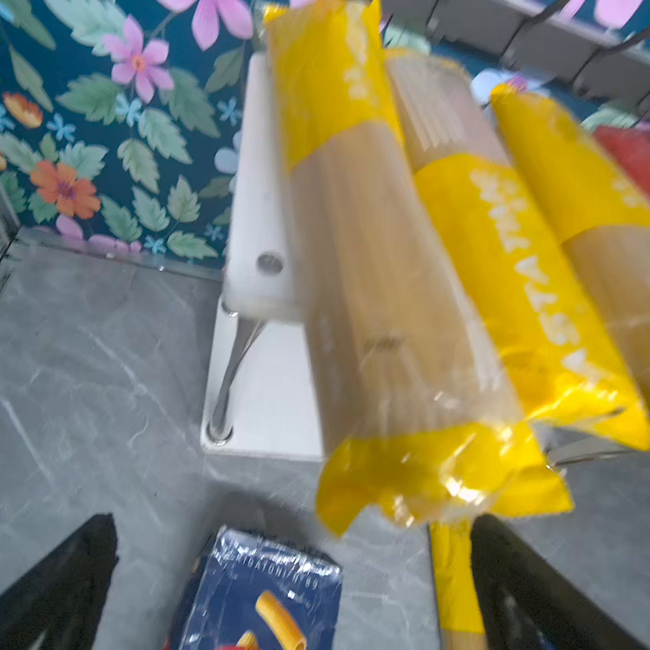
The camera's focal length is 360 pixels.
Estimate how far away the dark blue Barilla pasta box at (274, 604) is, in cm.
35.1
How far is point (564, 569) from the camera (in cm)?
50.5
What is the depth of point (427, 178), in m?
0.206
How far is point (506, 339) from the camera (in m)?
0.157
